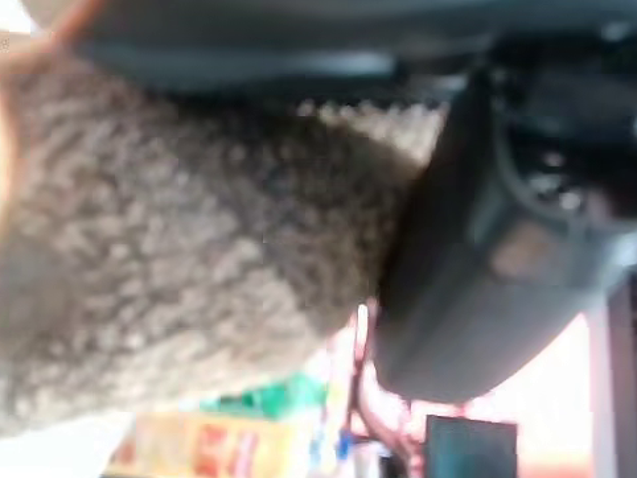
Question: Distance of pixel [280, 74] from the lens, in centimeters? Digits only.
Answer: 6.0

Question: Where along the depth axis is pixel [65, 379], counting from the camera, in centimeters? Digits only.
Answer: 7.9

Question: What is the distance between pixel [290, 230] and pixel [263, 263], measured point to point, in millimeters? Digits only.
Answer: 8

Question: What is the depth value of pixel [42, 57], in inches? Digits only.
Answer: 2.9

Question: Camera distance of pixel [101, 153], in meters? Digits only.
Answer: 0.075

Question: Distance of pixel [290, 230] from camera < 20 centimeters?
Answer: yep

